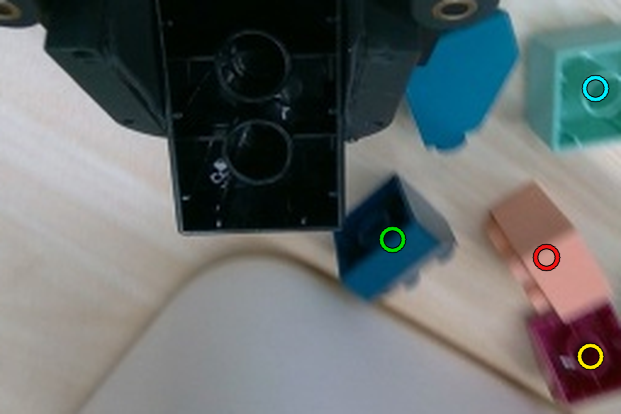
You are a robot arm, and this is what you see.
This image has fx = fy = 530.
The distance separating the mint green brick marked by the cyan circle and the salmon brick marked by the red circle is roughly 0.054 metres.
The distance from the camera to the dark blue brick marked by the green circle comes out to 0.160 metres.
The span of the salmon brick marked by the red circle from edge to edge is 0.023 metres.
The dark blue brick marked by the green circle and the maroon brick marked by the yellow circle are 0.109 metres apart.
